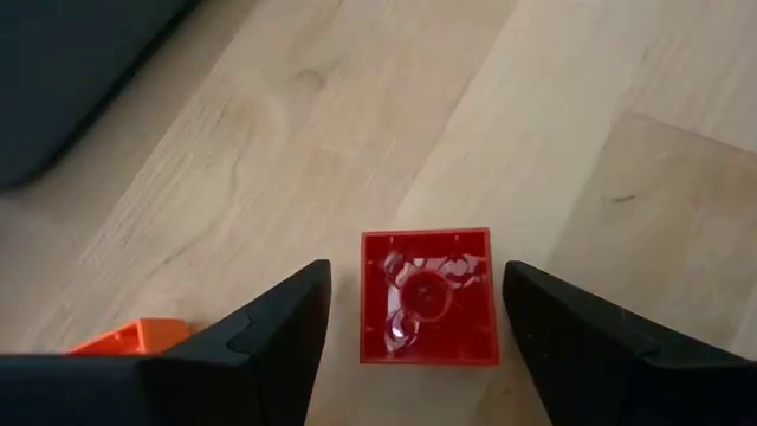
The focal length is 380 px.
Copying the photo's arrangement of the orange brick at 130,339 and the red brick at 427,295 onto a shelf, which side would the red brick at 427,295 occupy, left or right?
right
If the image's left-right axis were reversed, which side of the orange brick at 130,339 would the red brick at 427,295 be on: right or left?
left
